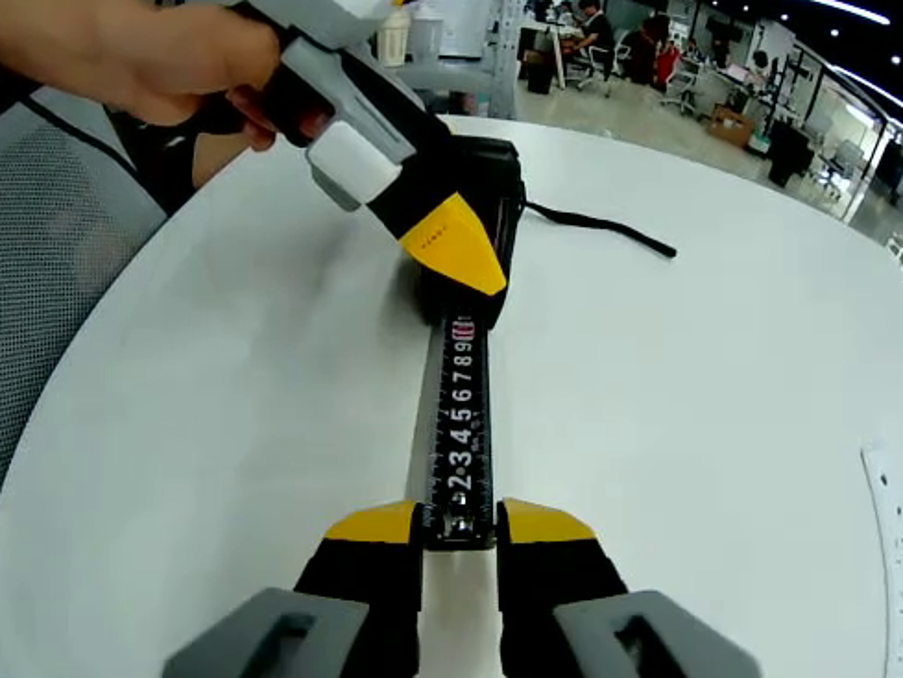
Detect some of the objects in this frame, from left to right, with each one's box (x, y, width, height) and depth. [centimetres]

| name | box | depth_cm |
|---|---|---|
| gray metal shelf | [393, 59, 102, 35] | 80.6 |
| white office chair | [565, 46, 50, 52] | 329.1 |
| white office chair | [657, 59, 41, 54] | 369.8 |
| cardboard box | [707, 105, 48, 45] | 321.7 |

